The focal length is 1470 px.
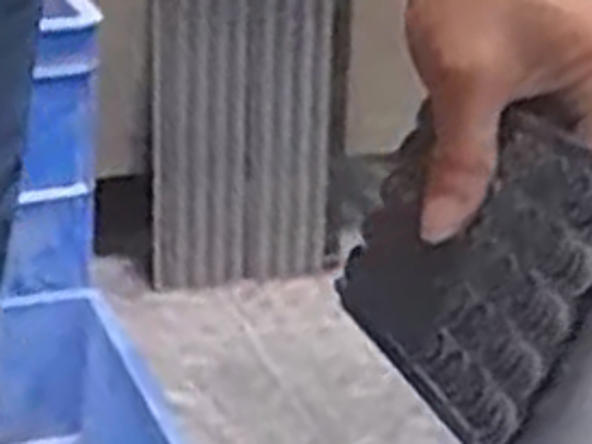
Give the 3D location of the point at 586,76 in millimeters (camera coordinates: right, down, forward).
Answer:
(91, -46, 471)

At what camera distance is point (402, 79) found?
1.880 meters

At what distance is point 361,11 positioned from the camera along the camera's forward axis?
1882mm

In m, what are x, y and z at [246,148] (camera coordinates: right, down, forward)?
(-0.065, -0.095, 1.896)

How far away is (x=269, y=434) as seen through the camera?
162.7 cm

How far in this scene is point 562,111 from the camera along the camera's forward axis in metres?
0.479

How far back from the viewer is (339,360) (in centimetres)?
178.0

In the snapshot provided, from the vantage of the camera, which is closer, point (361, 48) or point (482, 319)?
point (482, 319)

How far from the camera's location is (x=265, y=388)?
1.735 metres

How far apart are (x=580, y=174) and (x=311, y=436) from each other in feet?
4.064

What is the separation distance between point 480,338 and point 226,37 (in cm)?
145.3

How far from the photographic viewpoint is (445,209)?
47.3 cm

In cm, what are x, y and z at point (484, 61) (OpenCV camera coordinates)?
(5.9, -5.0, 46.6)

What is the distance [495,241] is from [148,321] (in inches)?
56.49

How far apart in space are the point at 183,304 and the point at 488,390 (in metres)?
1.491

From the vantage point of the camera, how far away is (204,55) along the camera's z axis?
186.7 centimetres

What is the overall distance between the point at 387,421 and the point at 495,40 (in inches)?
47.93

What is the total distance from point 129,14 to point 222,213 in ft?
0.925

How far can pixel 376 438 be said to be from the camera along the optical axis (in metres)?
1.625
